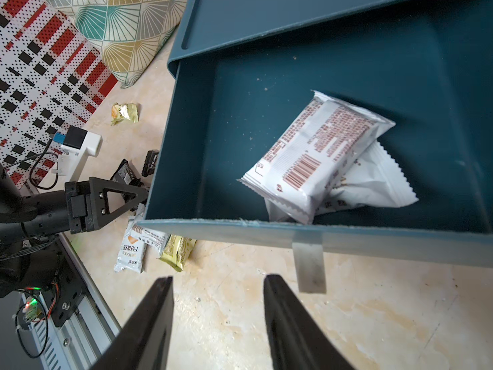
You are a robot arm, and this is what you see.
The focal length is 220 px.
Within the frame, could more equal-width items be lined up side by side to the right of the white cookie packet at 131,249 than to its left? yes
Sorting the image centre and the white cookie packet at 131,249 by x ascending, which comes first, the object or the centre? the object
